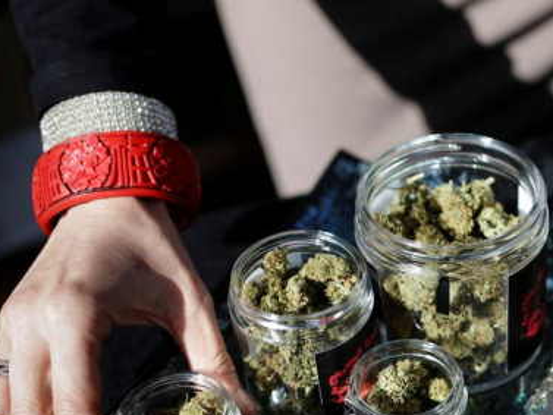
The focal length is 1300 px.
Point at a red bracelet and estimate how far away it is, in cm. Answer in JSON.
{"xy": [116, 173], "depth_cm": 57.7}
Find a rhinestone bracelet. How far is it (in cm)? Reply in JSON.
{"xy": [106, 116], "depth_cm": 59.3}
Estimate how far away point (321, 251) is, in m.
0.594
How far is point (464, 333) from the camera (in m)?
0.584
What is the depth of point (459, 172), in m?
0.640
